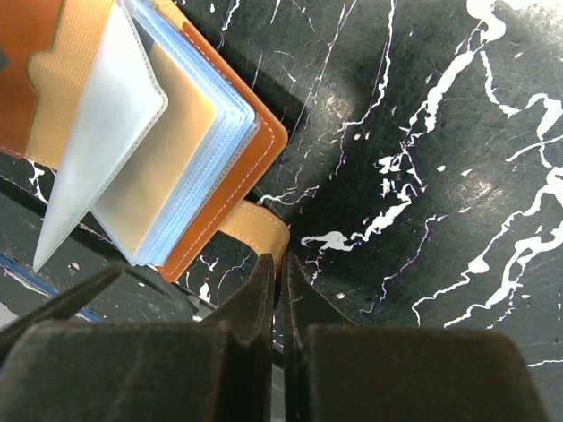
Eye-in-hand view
I want to know how far point <96, 276> is from the camera.
a) 36 centimetres
b) 25 centimetres
c) 17 centimetres
d) 12 centimetres
Answer: d
Which is further off, point <464, 352> or point <137, 256>?
a) point <137, 256>
b) point <464, 352>
Answer: a
What's the spatial distance between point <464, 352> and point <96, 276>?
a) 6 centimetres
b) 12 centimetres
Answer: b
What's the distance to point <342, 166> from the camera position?
a) 8 centimetres
b) 14 centimetres
Answer: b
What is the distance between the camera and point <441, 129>?
a) 23 centimetres
b) 12 centimetres
c) 3 centimetres
d) 6 centimetres
Answer: b
From this vantage point, how far off is point <530, 142>?
a) 11 centimetres
b) 17 centimetres
Answer: a
